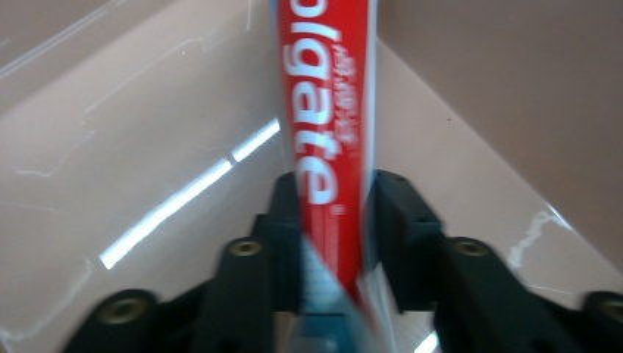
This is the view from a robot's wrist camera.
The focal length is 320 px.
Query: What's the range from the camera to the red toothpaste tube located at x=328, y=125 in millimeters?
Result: 80 mm
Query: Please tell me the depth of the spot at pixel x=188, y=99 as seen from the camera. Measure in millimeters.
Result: 126 mm
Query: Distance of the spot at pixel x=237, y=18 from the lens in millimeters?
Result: 134 mm
